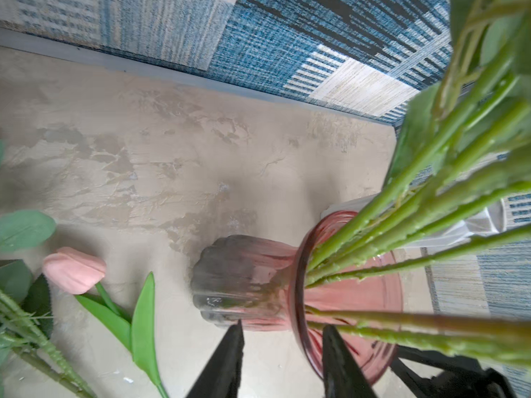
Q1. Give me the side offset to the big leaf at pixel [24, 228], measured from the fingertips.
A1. Left by 8.0 inches.

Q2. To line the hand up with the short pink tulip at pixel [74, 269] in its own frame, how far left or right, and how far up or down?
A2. Left by 7.3 inches, down by 2.1 inches.

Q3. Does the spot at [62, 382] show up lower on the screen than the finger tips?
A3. Yes.

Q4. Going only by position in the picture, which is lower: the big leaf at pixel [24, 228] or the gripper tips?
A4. The gripper tips.

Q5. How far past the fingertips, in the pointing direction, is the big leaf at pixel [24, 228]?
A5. 3.8 inches.

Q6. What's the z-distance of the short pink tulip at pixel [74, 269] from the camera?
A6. 8.2 inches.

